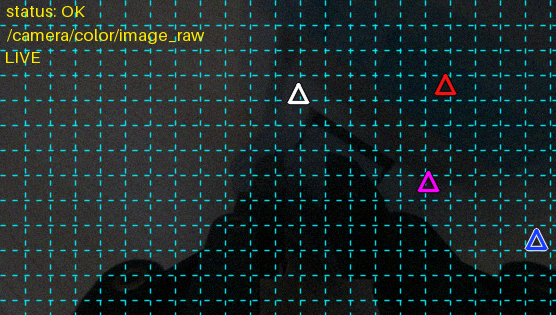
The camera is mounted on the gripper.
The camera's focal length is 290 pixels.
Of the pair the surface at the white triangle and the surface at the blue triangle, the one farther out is the surface at the blue triangle.
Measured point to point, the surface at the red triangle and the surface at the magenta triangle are 36 mm apart.
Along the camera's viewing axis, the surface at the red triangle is 60 mm out.
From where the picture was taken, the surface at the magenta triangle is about 85 mm away.
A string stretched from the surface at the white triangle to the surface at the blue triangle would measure 142 mm.
